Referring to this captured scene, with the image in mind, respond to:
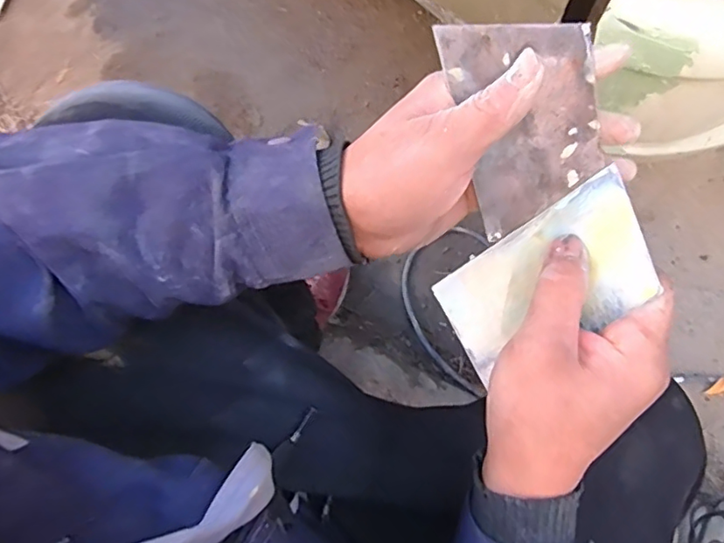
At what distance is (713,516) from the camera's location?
713 mm

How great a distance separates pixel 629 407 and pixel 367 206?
16.3 centimetres

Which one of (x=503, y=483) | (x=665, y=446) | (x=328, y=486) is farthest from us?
(x=665, y=446)

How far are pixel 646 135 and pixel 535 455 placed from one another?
30.1 centimetres

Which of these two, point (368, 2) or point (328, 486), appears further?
point (368, 2)

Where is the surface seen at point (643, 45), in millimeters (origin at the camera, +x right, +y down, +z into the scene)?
(186, -149, 334)

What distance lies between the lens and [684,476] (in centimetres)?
48.3

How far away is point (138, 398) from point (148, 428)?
2.0 centimetres

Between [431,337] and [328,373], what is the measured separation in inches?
16.78

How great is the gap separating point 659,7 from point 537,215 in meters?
0.160

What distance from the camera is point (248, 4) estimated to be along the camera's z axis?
106.4 cm

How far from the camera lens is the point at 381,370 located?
2.724 feet

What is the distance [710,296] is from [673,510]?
456mm

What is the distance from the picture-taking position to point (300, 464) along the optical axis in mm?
432

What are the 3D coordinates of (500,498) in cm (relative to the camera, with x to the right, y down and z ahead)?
(7.3, 11.4, 29.5)

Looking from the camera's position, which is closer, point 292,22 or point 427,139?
point 427,139

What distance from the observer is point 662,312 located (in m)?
0.270

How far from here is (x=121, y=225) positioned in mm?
301

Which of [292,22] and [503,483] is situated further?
[292,22]

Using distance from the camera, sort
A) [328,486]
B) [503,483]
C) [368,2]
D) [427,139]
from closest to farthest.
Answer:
[427,139]
[503,483]
[328,486]
[368,2]

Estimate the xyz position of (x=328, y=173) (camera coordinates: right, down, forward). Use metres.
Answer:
(-0.015, -0.052, 0.295)

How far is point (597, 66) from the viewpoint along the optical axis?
0.262 meters

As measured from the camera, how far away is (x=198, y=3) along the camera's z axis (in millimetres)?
1041
